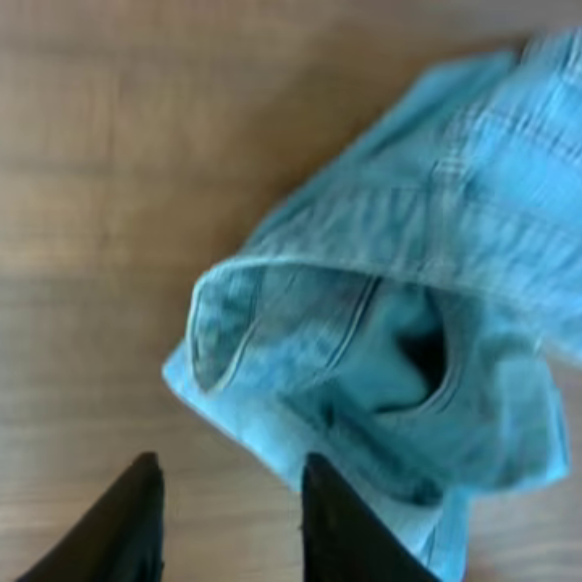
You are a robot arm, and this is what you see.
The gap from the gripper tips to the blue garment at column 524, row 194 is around 231 millimeters.
